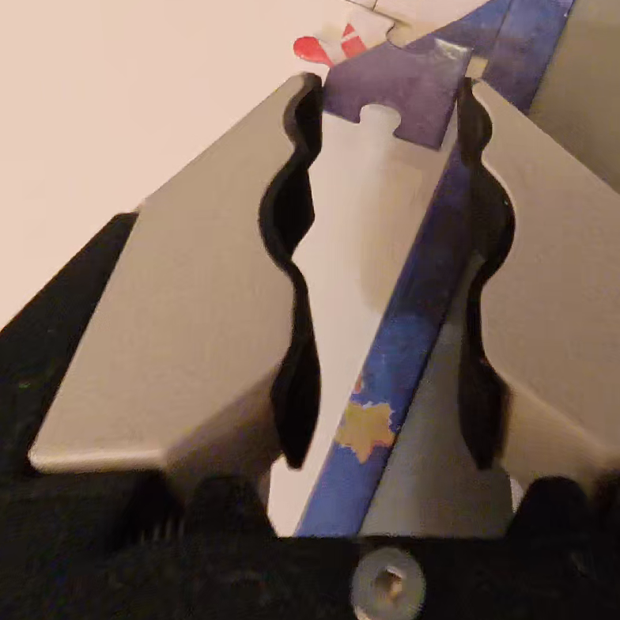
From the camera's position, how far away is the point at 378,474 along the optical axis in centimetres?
16.8

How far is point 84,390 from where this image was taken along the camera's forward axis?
7.8 cm

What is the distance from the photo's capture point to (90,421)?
75mm

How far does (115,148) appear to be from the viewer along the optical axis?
16.3 centimetres

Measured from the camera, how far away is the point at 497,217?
0.324 ft

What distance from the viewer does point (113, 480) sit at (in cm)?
7.1

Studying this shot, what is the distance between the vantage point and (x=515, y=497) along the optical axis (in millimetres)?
163

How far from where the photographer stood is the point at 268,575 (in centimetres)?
5.8
